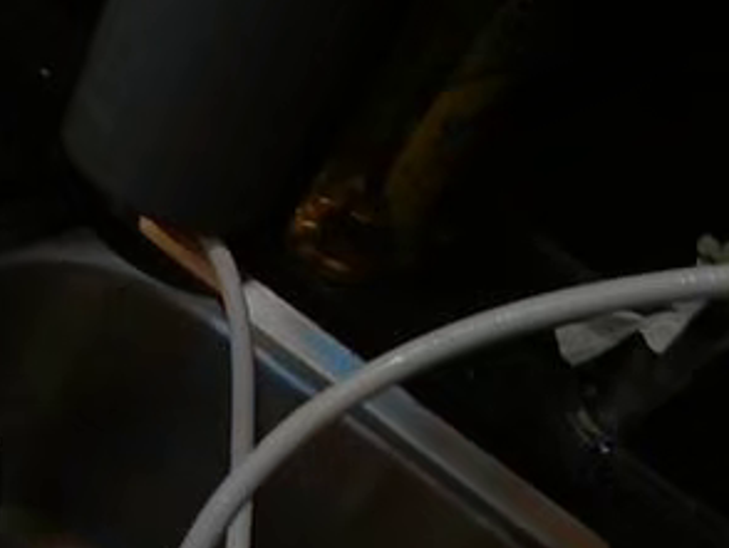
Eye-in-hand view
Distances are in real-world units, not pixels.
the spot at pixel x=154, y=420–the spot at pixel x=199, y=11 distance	19 centimetres
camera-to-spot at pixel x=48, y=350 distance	45 centimetres
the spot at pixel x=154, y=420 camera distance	47 centimetres
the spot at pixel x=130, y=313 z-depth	46 centimetres
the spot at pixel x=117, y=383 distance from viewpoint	47 centimetres
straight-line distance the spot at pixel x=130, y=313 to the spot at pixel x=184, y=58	12 centimetres
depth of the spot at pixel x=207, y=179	45 centimetres
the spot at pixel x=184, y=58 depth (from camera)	42 centimetres
